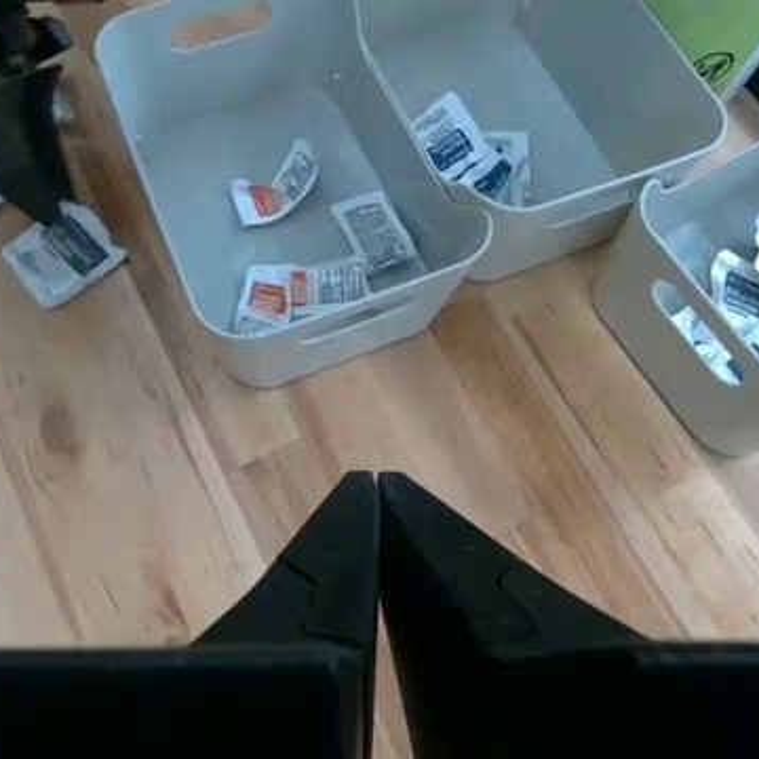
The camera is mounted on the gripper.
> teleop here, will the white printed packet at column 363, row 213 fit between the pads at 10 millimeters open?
Nope.
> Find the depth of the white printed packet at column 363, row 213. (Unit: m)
0.387 meters.
